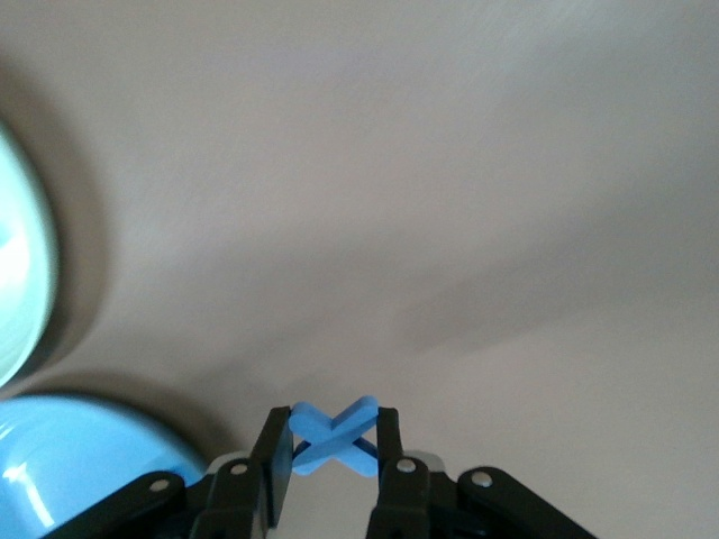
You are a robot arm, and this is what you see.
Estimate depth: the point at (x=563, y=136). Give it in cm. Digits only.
20.4
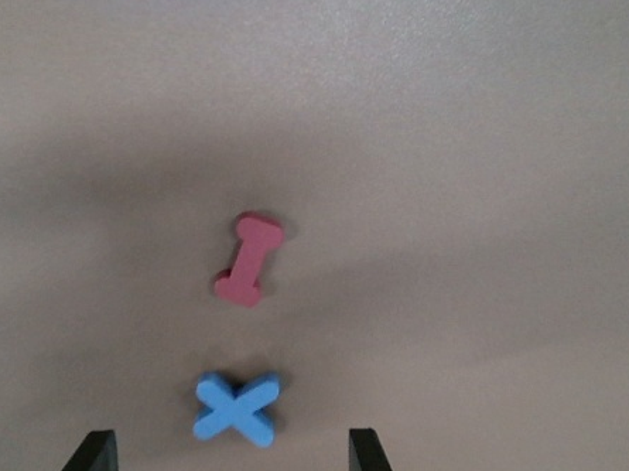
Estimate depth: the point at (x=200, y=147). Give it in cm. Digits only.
18.5
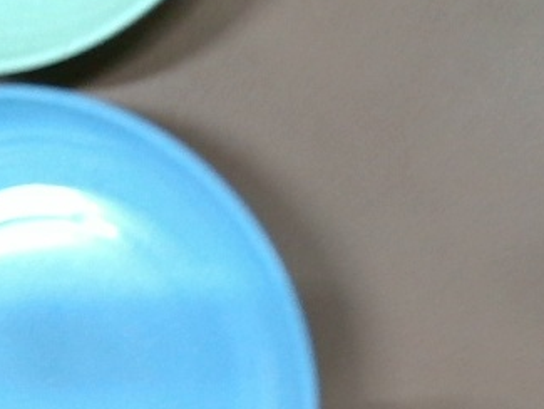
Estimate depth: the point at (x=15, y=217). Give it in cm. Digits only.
23.3
